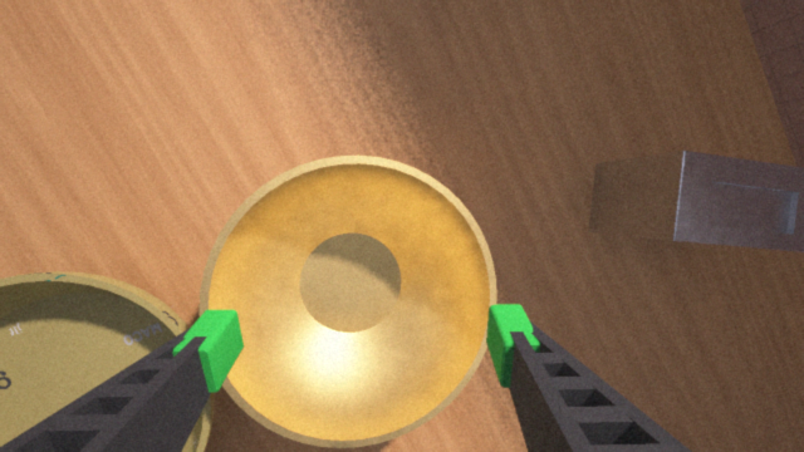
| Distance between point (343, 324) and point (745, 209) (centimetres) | 23 |
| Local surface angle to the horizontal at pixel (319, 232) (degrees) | 35 |
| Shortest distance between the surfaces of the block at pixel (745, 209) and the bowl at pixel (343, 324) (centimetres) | 9 |
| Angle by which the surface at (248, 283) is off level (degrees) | 51 |
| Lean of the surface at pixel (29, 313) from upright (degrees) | 90 |
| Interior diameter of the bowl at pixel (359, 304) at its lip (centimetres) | 13 |
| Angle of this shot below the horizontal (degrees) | 78 |
